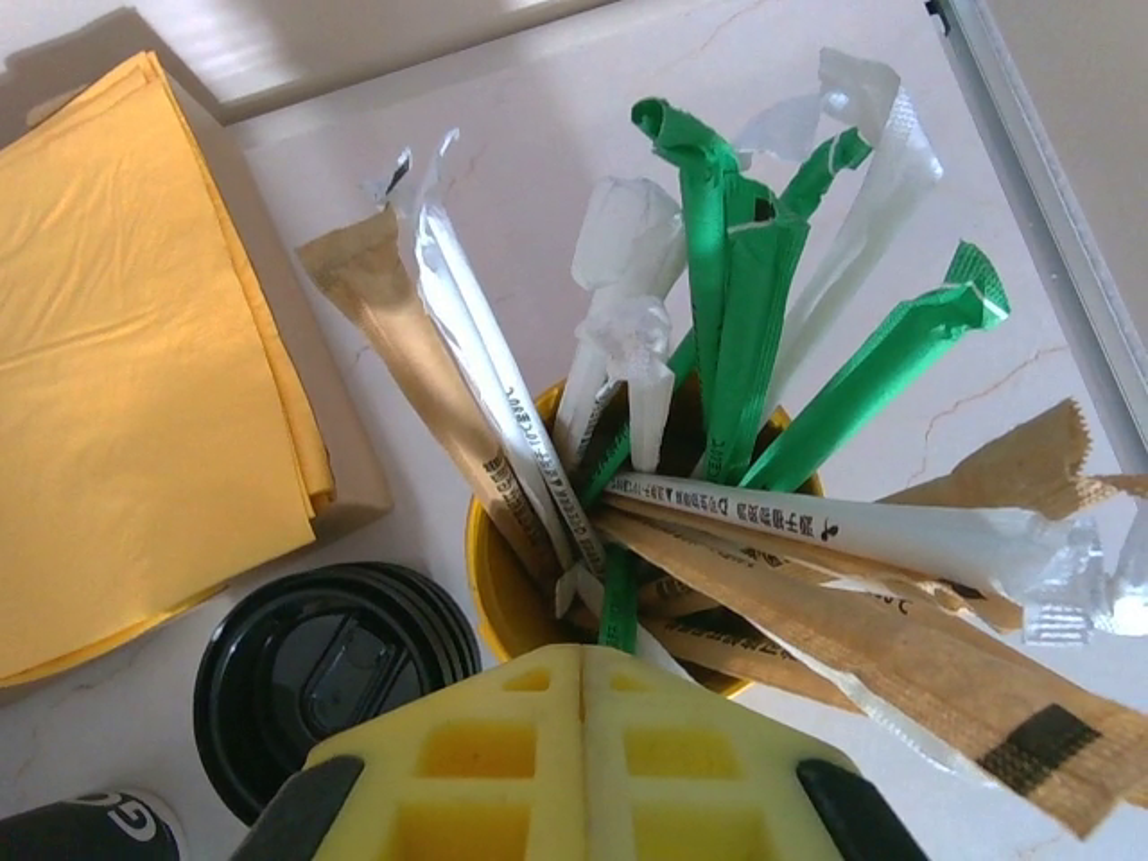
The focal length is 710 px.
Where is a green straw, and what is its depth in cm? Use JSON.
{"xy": [926, 323], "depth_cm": 12.7}
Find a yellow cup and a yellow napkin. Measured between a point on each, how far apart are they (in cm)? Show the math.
Yellow cup: pixel (515, 617), depth ≈ 19.3 cm
Yellow napkin: pixel (165, 470), depth ≈ 26.4 cm
Offset across the image ≈ 14.3 cm
Depth offset = 26.4 - 19.3 = 7.1 cm
Total distance = √(offset across the image² + depth offset²) = √(14.3² + 7.1²) = 16.0 cm
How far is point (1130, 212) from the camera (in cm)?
30.5
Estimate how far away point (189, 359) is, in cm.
27.1
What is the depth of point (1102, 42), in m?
0.299
